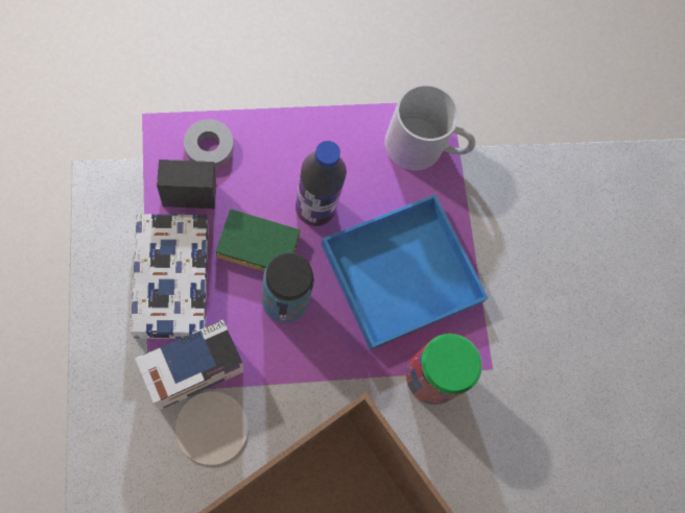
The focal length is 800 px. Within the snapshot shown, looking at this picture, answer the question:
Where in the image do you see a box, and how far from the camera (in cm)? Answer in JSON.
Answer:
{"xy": [169, 275], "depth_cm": 103.5}

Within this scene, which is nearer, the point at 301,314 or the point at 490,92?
the point at 301,314

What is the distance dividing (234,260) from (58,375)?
0.73m

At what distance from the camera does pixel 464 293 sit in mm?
1112

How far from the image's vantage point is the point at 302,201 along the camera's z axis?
1061mm

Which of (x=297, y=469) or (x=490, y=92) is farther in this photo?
(x=490, y=92)

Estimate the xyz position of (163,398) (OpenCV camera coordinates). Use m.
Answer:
(-0.218, 0.173, 0.958)

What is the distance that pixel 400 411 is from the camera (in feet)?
3.47

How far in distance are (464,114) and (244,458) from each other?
1.15 m

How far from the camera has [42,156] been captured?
1.75m

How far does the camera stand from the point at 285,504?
1.00m

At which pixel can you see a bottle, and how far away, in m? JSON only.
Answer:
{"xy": [321, 185], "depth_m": 0.990}

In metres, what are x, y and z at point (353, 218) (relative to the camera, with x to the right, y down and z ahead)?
(0.015, -0.054, 1.131)

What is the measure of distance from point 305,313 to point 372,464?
217 millimetres

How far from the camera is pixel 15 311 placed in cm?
164.3

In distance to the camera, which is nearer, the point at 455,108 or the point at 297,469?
the point at 297,469

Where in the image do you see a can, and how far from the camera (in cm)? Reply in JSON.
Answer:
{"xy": [444, 369], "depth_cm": 96.7}

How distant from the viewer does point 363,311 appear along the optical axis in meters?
1.09

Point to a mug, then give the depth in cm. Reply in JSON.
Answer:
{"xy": [426, 121], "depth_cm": 118.4}

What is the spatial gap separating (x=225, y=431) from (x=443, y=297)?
0.35 metres

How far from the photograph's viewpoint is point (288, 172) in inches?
44.91
